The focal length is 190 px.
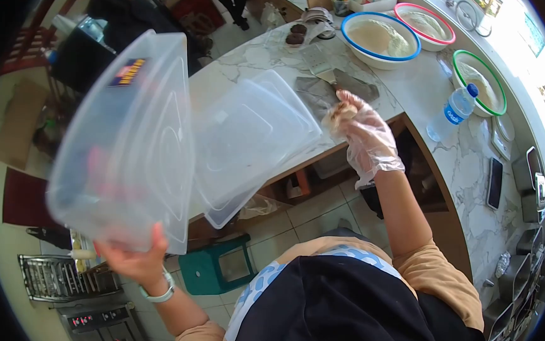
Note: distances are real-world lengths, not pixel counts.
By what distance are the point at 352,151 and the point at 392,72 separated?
17.33 inches

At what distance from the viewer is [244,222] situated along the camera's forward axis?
1.381 m

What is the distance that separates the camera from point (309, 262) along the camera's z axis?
24.5 centimetres

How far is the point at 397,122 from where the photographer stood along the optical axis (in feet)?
1.659

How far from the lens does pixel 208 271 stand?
895 mm

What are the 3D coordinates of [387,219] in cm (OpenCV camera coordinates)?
(20.5, 8.7, 29.5)

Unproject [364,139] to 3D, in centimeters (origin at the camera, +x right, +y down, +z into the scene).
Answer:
(13.2, -4.5, 25.5)

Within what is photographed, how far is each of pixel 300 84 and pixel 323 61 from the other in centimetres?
12.0

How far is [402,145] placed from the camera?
2.110 feet

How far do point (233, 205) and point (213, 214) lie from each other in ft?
0.203

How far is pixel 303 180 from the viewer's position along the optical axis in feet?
3.399

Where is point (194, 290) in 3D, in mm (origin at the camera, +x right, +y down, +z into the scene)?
(-460, 692, 909)

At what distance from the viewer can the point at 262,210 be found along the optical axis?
0.963 meters

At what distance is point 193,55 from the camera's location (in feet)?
4.739

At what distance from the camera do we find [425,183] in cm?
62.7
